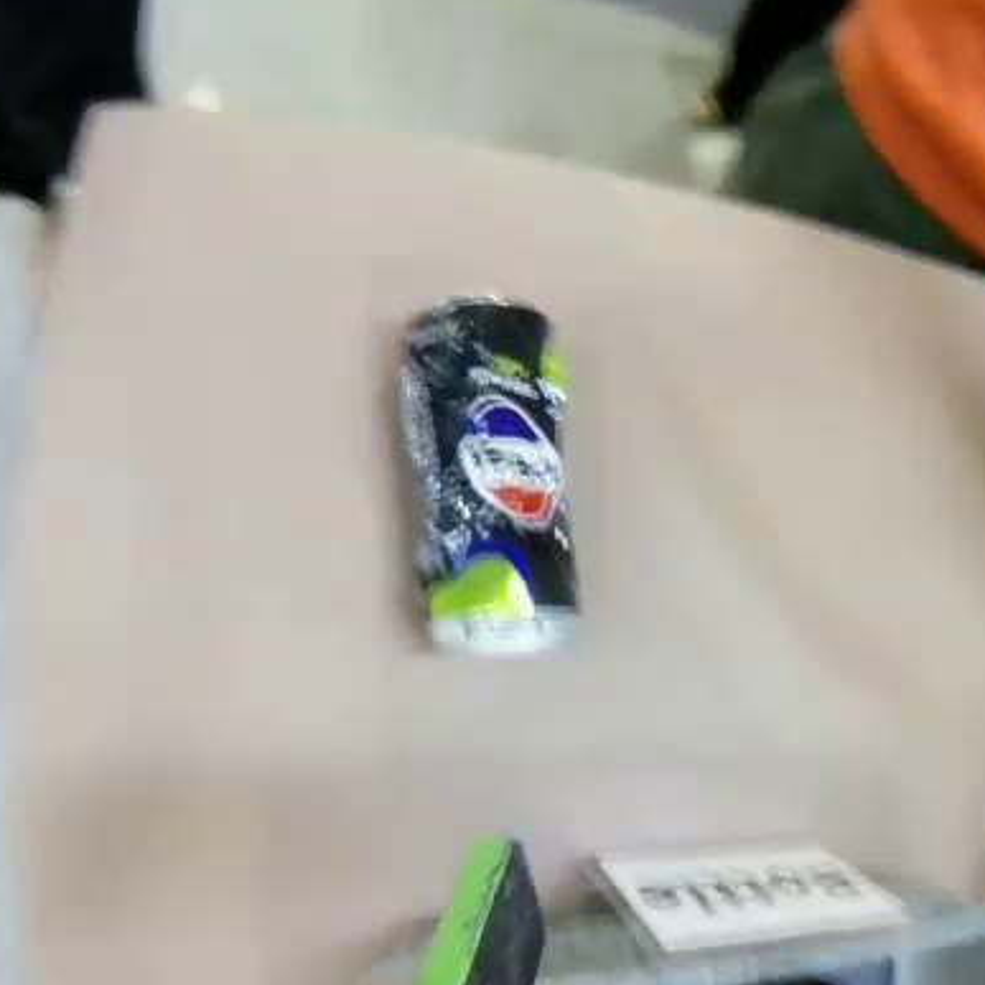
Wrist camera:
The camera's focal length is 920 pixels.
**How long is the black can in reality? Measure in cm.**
13.4 centimetres.

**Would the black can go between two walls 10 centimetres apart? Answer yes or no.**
Yes.

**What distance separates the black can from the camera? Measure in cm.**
32.7 centimetres.

